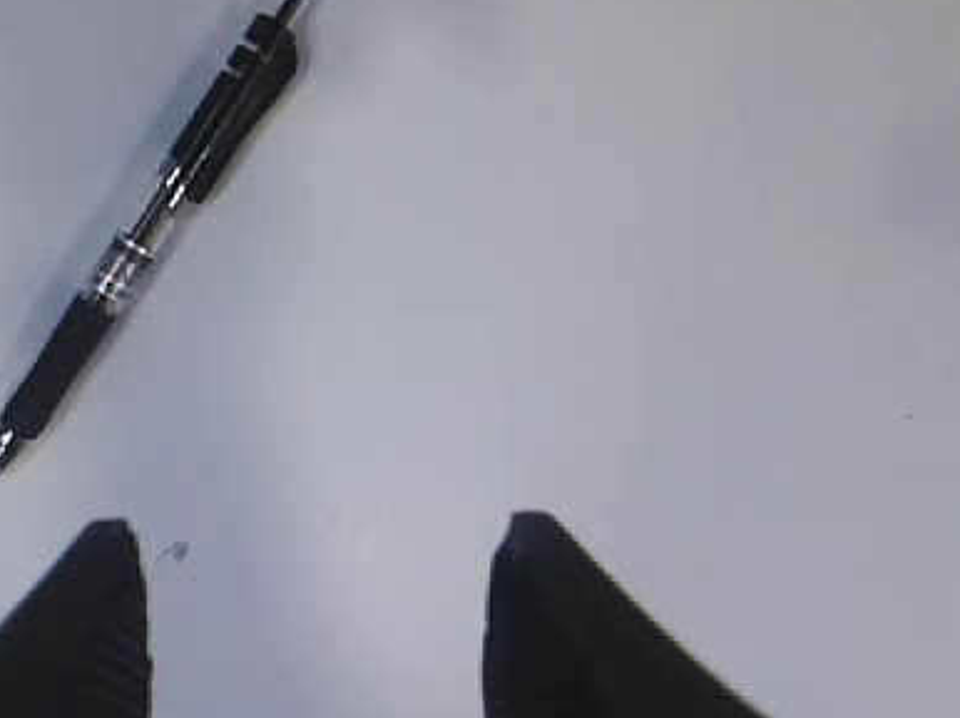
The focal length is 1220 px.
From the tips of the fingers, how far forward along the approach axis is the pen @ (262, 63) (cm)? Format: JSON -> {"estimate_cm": 20.0}
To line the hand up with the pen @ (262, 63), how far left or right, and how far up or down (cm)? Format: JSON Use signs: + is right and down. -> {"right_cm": -0.8, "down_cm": -0.1}
